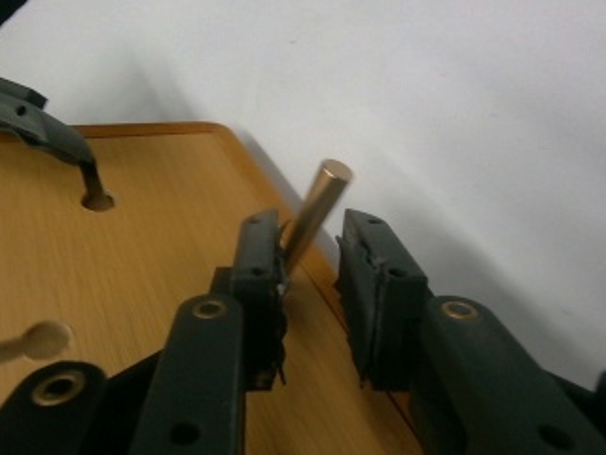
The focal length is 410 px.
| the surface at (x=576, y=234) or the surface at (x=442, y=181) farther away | The surface at (x=442, y=181) |
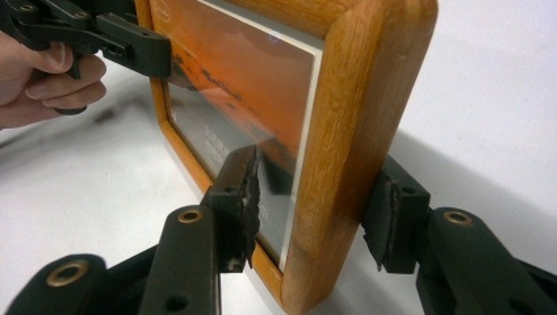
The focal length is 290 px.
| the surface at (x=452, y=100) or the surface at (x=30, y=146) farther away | The surface at (x=30, y=146) |
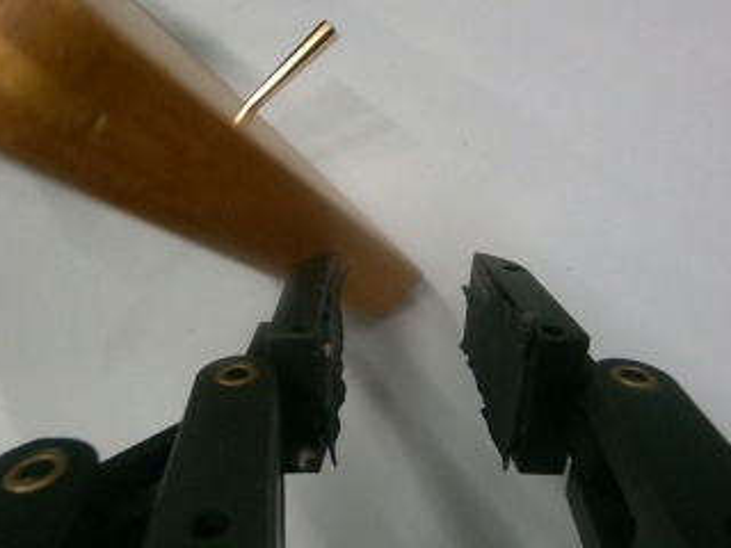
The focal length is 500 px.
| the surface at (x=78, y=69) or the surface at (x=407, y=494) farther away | The surface at (x=407, y=494) |
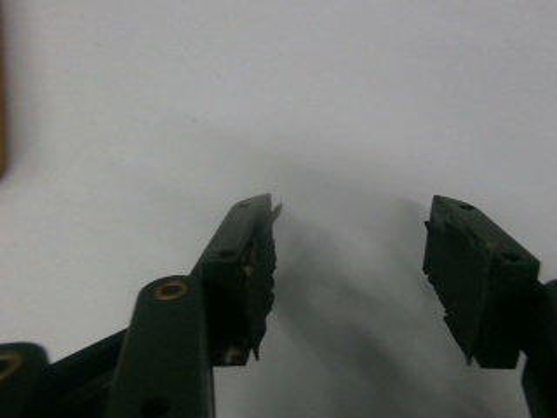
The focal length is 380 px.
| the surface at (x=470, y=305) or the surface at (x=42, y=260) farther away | The surface at (x=42, y=260) |
